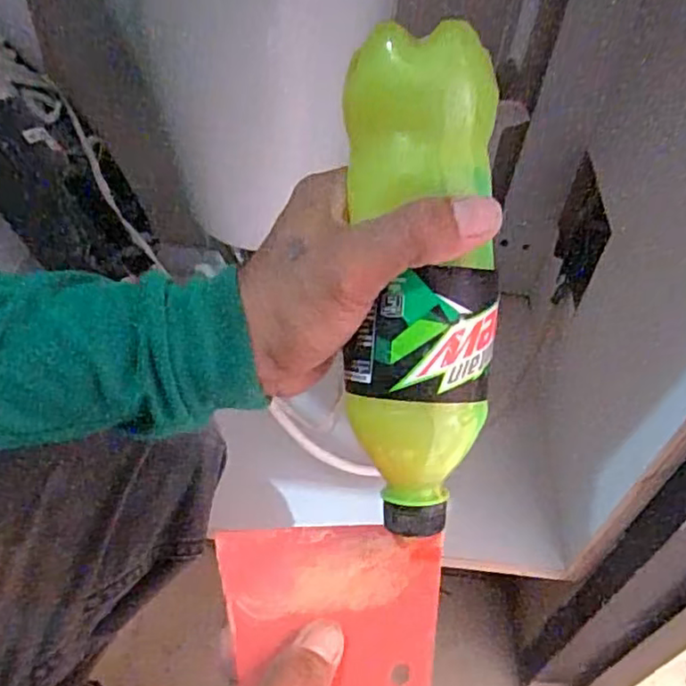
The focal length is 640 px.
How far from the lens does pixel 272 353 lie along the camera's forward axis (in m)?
0.283

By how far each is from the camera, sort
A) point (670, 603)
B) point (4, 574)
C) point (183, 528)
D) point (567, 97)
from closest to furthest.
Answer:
point (4, 574) → point (183, 528) → point (670, 603) → point (567, 97)

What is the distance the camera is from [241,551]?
12.32 inches

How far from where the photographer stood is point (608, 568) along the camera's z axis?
1.685 feet

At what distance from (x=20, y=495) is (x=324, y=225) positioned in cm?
25.6

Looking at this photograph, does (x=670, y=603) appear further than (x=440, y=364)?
Yes

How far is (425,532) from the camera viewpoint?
0.958 ft

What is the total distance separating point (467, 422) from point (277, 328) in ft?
0.308

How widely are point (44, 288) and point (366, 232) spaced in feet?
0.459

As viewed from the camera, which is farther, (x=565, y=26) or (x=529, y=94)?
(x=529, y=94)

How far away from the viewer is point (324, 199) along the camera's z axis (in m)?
0.304

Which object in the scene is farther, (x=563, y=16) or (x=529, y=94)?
(x=529, y=94)

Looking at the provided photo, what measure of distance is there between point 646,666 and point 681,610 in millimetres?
129

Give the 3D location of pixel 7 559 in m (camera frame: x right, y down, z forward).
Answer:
(-0.199, 0.129, 0.376)

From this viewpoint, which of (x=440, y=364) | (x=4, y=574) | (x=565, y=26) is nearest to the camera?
(x=440, y=364)

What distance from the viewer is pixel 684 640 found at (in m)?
0.522

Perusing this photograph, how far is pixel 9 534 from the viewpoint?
38.0 cm

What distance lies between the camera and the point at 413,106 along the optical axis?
268 millimetres

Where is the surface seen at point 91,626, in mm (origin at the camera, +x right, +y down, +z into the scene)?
(-162, 183, 403)

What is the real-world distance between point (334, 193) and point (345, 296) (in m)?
0.065

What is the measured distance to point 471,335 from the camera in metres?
0.272

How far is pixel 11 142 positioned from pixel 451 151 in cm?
44.9

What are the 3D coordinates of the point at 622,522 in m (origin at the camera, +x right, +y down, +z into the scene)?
(0.217, 0.139, 0.487)
